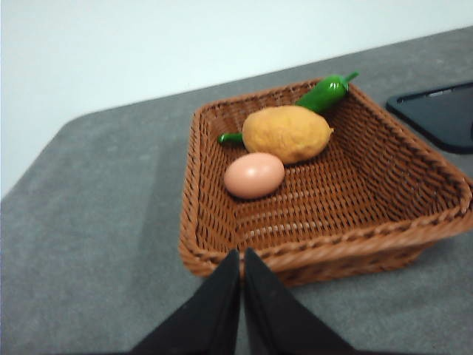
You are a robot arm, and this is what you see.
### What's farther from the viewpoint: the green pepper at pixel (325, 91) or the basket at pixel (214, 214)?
green pepper

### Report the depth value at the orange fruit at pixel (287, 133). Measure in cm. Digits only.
33.5

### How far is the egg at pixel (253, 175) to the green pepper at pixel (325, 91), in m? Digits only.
0.146

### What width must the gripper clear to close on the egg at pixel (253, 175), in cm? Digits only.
5.9

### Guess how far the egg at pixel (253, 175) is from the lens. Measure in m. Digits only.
0.308

